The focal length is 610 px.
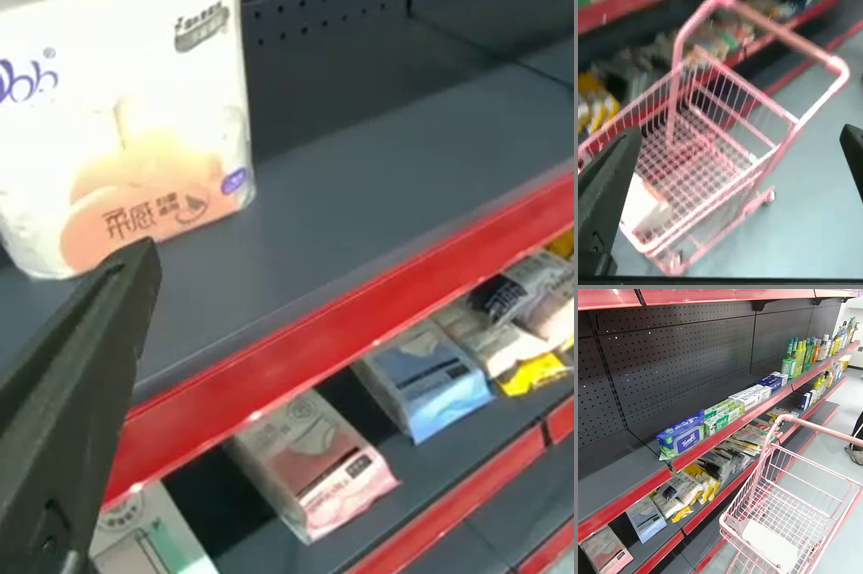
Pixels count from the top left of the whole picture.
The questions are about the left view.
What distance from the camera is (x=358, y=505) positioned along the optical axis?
66.8 centimetres

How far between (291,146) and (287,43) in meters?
0.194

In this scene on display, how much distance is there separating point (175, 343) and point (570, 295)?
2.063 ft

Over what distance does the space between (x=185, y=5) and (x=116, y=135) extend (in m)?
0.076

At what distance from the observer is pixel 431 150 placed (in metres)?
0.445

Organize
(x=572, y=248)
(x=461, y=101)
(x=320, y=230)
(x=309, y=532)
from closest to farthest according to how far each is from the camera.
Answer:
(x=320, y=230) < (x=461, y=101) < (x=309, y=532) < (x=572, y=248)

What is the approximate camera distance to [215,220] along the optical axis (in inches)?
15.98

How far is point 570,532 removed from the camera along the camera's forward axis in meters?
1.017

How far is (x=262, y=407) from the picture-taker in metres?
0.350

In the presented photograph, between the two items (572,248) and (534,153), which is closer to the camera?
(534,153)

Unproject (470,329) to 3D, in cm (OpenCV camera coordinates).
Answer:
(24.5, 5.6, 79.5)

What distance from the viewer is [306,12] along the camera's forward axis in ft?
1.968

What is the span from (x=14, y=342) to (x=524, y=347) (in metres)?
0.620

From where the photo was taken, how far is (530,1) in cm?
67.1

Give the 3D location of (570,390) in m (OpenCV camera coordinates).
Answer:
(0.368, 0.134, 0.761)

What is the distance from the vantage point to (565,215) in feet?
1.410

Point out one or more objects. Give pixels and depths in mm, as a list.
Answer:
- shelf (373, 188): 416 mm
- tissue pack (84, 105): 324 mm

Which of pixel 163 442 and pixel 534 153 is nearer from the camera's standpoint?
pixel 163 442
